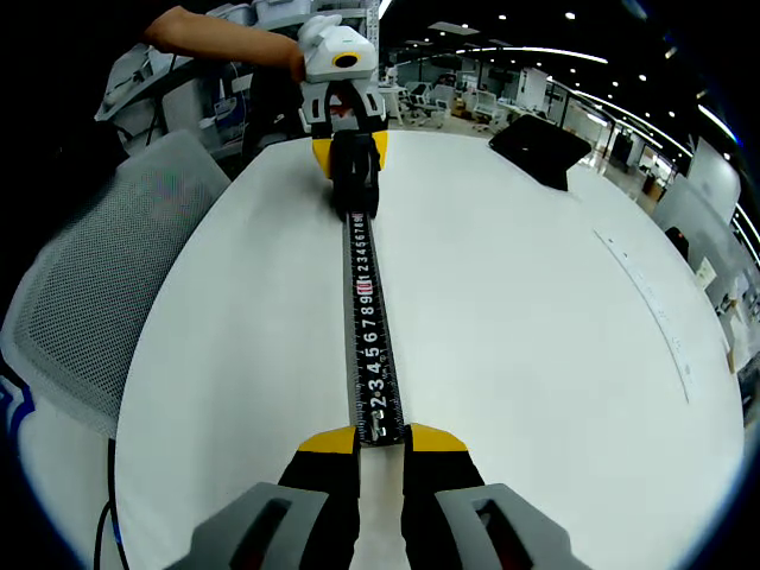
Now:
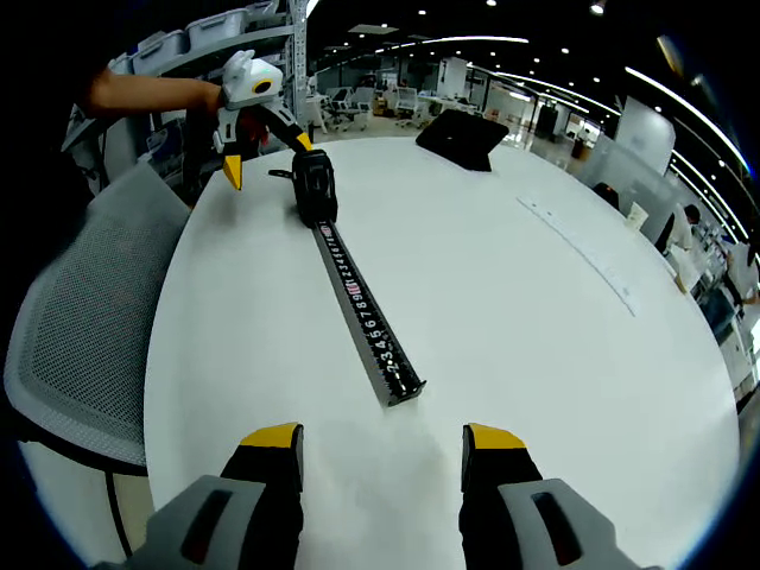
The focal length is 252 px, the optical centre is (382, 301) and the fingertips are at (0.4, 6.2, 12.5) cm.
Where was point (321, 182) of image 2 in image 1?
[358, 166]
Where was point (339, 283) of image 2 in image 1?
[349, 278]
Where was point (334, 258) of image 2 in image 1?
[354, 247]
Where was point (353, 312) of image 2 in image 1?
[353, 319]
